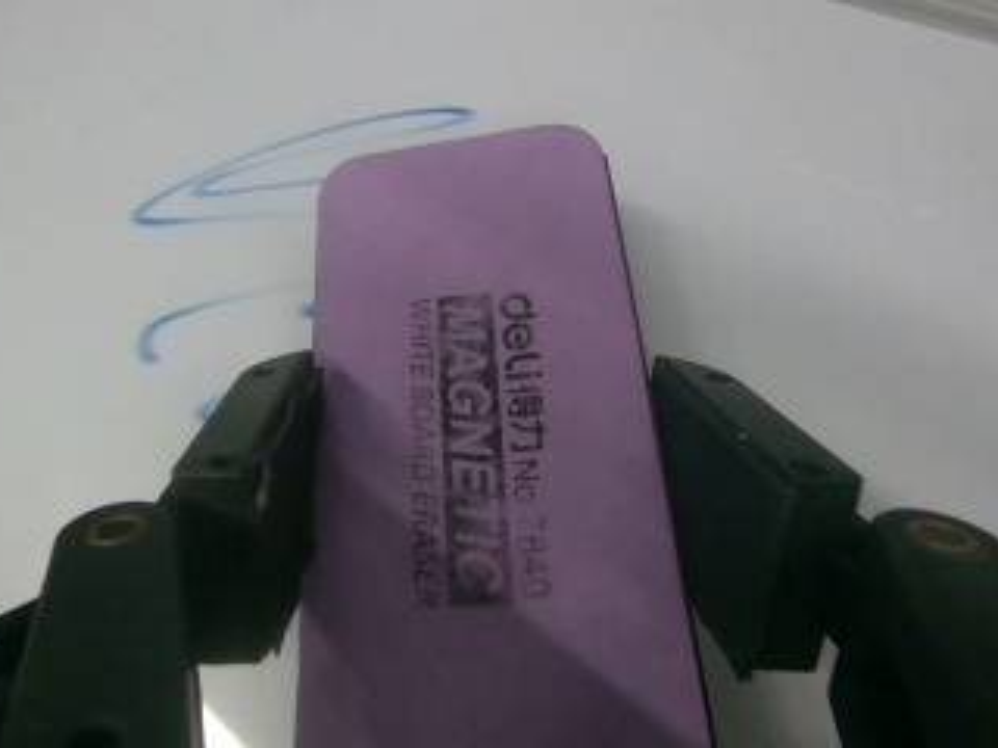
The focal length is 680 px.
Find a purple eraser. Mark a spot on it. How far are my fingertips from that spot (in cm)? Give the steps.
Where the fingertips would meet: at (467, 413), depth ≈ 11.2 cm
Purple eraser: at (494, 618), depth ≈ 7.8 cm
Forward = object depth - fingertip depth = 7.8 - 11.2 = -3.4 cm
Right of the fingertips ≈ 0.0 cm
Down from the fingertips ≈ 2.2 cm
Total distance = √(forward² + right² + down²) = √((-3.4)² + 0.0² + 2.2²) = 4.0 cm
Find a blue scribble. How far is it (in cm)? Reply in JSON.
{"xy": [210, 185], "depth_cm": 16.7}
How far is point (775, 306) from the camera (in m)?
0.127
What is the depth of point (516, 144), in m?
0.101
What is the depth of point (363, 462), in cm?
8.7
